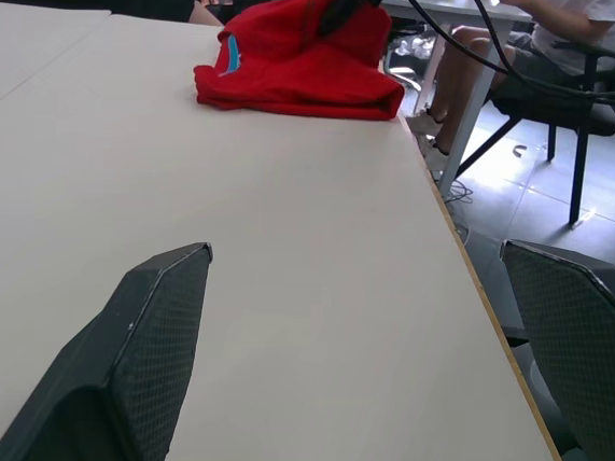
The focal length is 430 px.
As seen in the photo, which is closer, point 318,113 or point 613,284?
point 613,284

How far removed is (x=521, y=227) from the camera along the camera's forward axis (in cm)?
149.3

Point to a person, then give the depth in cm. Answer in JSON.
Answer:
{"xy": [546, 7], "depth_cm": 110.9}

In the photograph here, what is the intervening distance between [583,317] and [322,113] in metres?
0.402

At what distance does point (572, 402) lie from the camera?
7.6cm

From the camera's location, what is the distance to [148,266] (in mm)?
78

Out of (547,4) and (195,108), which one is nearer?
(195,108)

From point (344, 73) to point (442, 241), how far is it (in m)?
0.268

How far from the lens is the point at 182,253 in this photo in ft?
0.292

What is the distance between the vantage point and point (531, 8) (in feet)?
3.643

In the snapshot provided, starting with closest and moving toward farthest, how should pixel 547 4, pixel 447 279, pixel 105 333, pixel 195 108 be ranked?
pixel 105 333 < pixel 447 279 < pixel 195 108 < pixel 547 4

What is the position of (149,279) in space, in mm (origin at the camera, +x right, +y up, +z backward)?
(-27, -8, -73)

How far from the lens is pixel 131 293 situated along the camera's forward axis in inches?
2.74

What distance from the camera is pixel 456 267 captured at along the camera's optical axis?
28.4 cm

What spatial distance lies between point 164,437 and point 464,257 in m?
0.261

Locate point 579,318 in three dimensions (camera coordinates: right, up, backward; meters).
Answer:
(0.048, -0.015, -0.074)

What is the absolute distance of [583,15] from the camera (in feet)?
3.672

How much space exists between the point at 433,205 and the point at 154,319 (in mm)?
305
